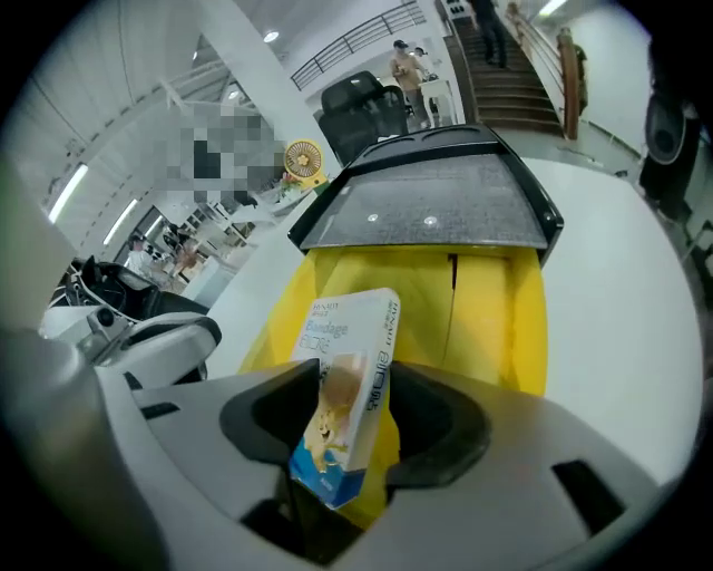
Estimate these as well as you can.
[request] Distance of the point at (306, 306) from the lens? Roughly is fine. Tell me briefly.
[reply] Depth: 18 centimeters.
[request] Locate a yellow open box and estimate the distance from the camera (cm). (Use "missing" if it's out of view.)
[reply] (478, 312), 11 centimeters
